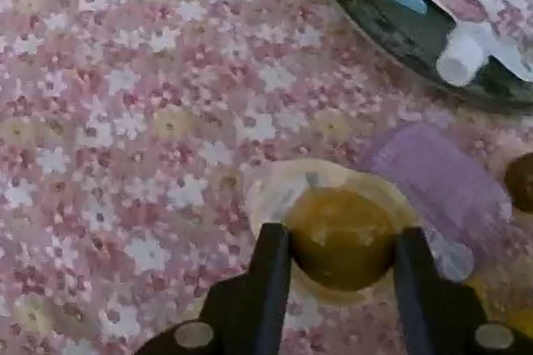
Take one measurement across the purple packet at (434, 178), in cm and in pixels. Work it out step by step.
Physical span ≈ 6.0 cm
Edge pixels: (383, 134), (504, 237)
Apparent span = √((504 - 383)² + (237 - 134)²) = 159 px
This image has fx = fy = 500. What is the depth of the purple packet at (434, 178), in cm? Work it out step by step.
Depth = focal length · physical span / apparent span = 500 · 6.0 / 159 = 18.9 cm
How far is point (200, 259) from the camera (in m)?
0.157
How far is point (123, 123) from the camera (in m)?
0.174
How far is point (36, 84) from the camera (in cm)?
17.2
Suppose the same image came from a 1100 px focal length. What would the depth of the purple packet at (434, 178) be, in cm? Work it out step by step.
Depth = focal length · physical span / apparent span = 1100 · 6.0 / 159 = 41.5 cm
